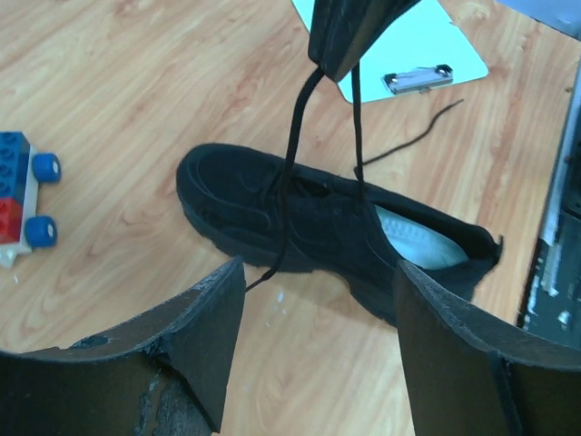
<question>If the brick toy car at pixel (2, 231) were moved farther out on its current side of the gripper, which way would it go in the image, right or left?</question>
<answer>left</answer>
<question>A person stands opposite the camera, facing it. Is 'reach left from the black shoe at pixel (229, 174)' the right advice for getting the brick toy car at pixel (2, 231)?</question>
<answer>no</answer>
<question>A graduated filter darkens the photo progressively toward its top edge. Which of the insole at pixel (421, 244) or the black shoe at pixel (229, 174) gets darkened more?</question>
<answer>the black shoe</answer>
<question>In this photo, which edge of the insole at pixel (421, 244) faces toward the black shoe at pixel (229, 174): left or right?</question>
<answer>left</answer>
